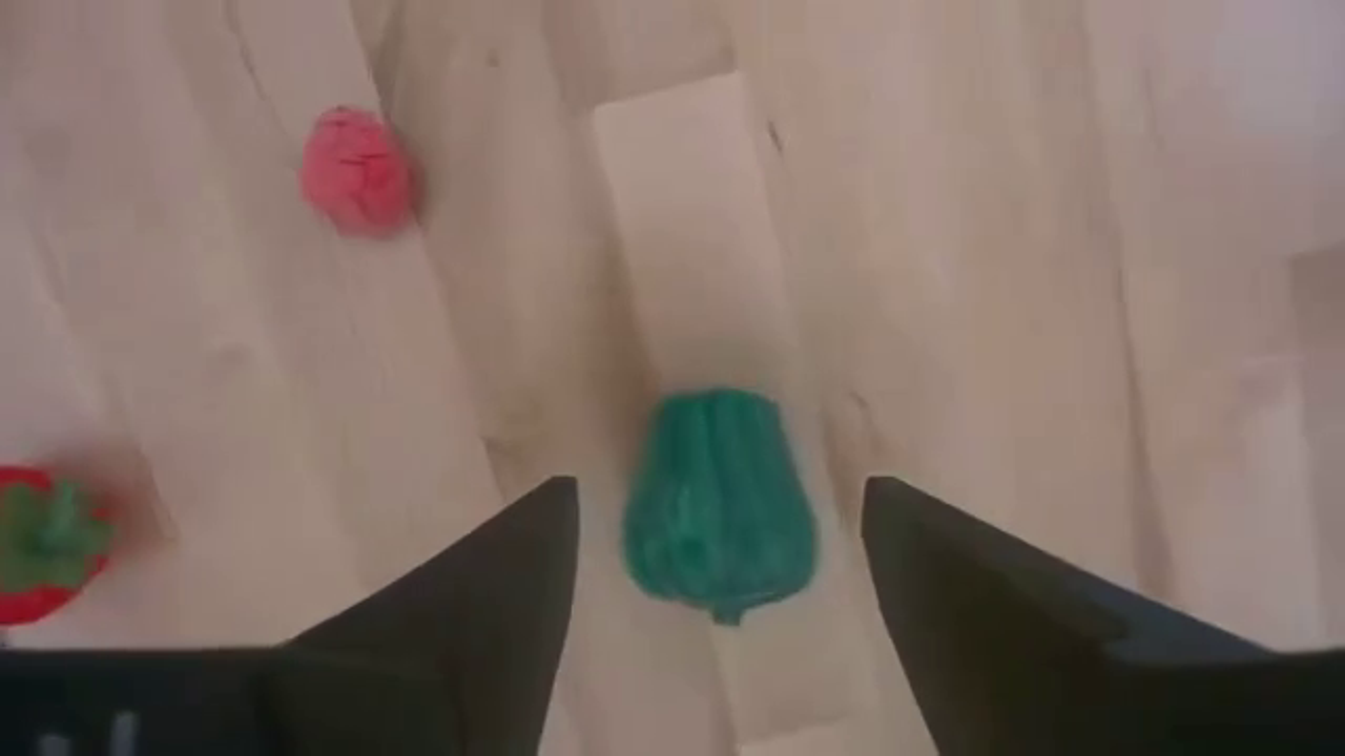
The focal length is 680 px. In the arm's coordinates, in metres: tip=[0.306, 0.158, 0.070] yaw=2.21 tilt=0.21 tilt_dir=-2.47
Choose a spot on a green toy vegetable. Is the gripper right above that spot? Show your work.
Green toy vegetable: pixel (715, 511)
Spot straight below the gripper: (711, 423)
Error right in the image ~ 0.001 m
Error up in the image ~ -0.019 m
Image right, in the arm's axes = (cos(yaw), sin(yaw)) = (cos(2.21), sin(2.21)) = (-0.597, 0.803)
Image up, in the arm's axes = (-sin(yaw), cos(yaw)) = (-0.803, -0.597)
Move = error right * image right + error up * image up = 0.001 * (-0.597, 0.803) + (-0.019) * (-0.803, -0.597) = (0.015, 0.012) m
Target = tip + move = (0.306, 0.158) + (0.015, 0.012) = (0.321, 0.170) m
Distance to move = sqrt(0.015**2 + 0.012**2) = 0.019 m
Lined up (within 0.02 m)? 0.019 < 0.02, so yes
